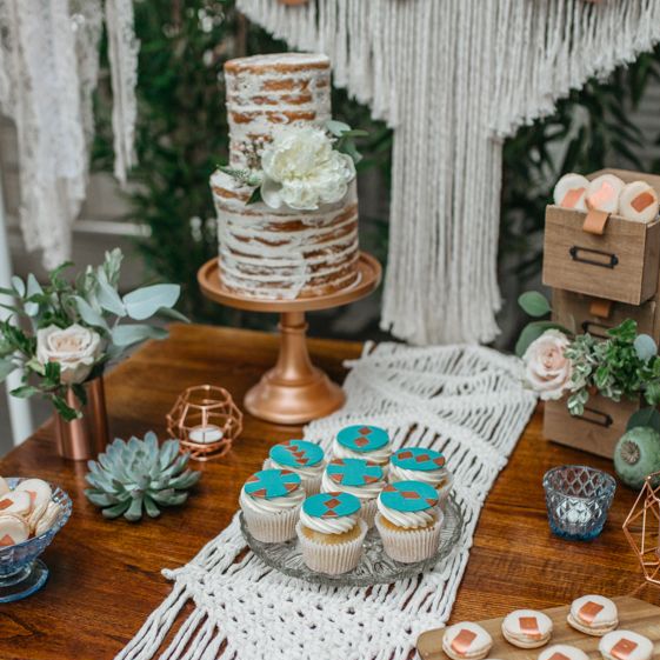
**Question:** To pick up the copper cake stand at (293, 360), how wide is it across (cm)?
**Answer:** 19.6 cm

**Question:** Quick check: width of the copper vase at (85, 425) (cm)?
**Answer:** 6.1 cm

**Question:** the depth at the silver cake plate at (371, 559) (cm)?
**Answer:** 141.4 cm

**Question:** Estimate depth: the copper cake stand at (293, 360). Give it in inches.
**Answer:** 67.6 in

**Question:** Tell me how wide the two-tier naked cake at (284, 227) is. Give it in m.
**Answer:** 0.158 m

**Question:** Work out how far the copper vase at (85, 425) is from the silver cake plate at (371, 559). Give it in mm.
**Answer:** 390 mm

